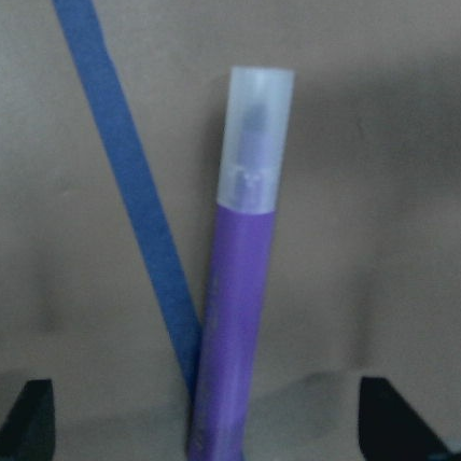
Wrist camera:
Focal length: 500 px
TCP centering move for the pen at 237,310: Right: 0.7 cm / up: 3.0 cm.
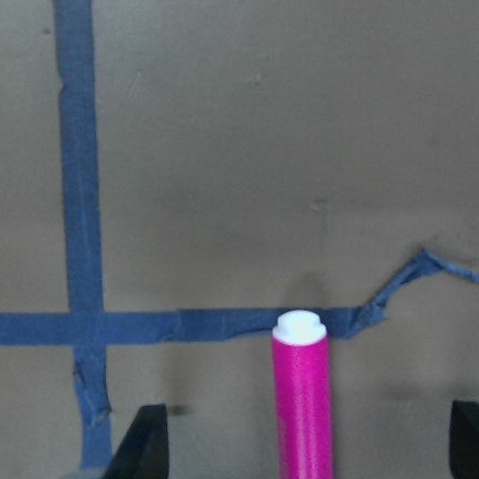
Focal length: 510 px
TCP centering move for the pen at 301,412: Left: 0.3 cm / up: 1.1 cm.
